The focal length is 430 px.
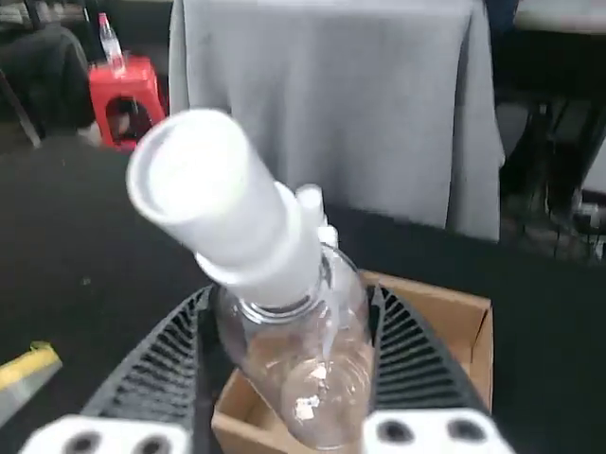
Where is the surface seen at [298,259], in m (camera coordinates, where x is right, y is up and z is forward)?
(0.000, -0.008, 0.093)

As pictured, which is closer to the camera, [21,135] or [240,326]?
[240,326]

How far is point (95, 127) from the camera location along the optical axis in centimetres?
170.8

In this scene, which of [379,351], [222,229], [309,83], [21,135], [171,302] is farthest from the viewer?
[21,135]

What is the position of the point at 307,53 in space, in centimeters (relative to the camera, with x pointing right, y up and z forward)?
(1.1, 19.6, 49.5)

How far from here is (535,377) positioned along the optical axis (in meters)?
0.313

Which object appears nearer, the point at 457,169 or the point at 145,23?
the point at 457,169

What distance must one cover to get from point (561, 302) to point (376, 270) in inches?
6.10

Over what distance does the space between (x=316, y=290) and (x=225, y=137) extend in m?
0.052

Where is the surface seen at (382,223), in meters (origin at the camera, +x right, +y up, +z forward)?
(0.089, 0.000, 0.451)

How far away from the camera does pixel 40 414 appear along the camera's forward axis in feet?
1.059

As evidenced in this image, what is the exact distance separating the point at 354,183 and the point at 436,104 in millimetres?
128

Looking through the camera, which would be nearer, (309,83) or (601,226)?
(309,83)

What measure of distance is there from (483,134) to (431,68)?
9.9 centimetres

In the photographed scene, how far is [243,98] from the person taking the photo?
0.550 m

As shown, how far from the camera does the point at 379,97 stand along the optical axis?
493 mm

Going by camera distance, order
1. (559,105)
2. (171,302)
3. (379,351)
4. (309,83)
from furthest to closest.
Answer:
(559,105) > (309,83) > (171,302) > (379,351)

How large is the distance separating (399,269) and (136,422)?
347mm

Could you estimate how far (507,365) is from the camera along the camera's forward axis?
0.322 meters

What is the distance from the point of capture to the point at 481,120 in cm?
49.7

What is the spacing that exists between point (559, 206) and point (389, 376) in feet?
4.606

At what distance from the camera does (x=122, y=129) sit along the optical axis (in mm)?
1666

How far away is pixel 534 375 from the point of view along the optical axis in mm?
314
